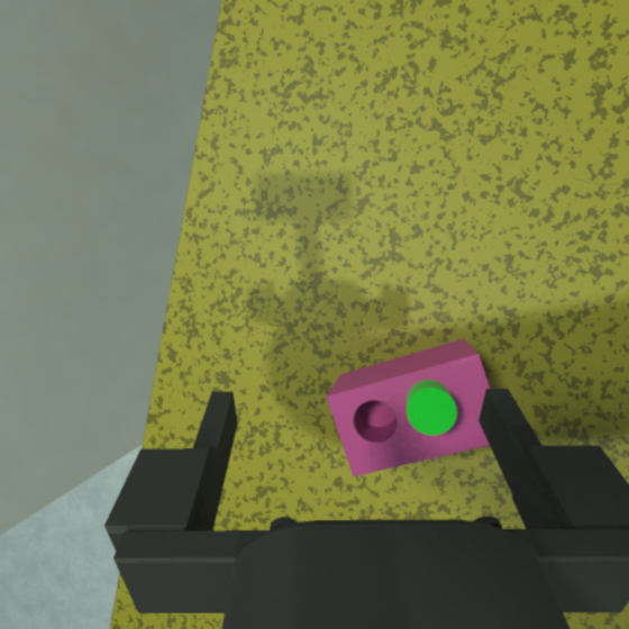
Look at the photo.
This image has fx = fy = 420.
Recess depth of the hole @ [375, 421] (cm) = 3
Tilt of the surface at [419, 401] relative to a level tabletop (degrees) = 0
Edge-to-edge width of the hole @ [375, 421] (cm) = 3
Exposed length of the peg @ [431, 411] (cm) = 2
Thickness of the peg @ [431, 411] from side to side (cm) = 3
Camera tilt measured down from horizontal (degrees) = 77
